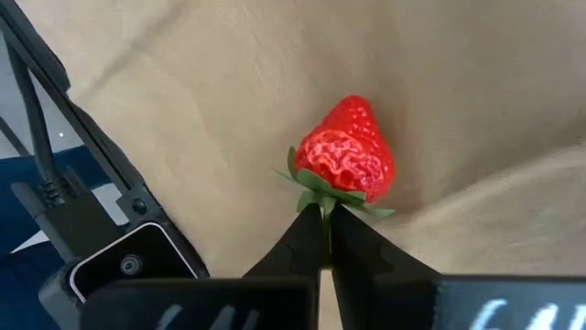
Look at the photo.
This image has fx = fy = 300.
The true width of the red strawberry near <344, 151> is 3.1 centimeters.
